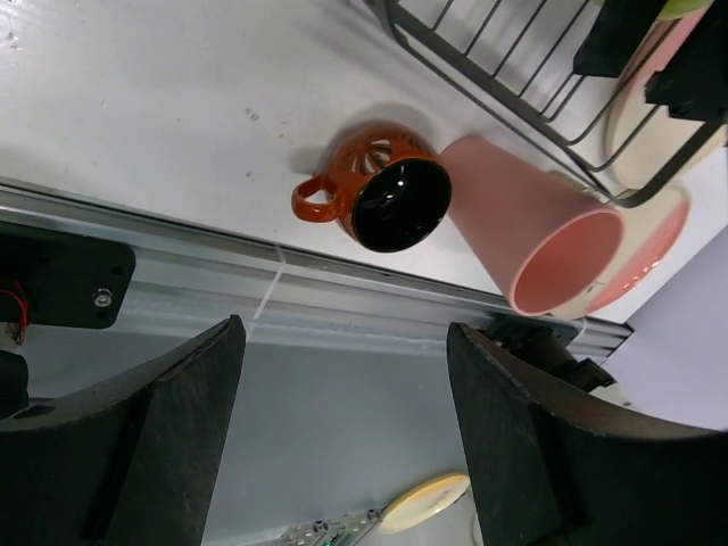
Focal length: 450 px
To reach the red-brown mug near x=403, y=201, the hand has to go right.
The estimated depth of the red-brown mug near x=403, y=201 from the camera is 33 cm.
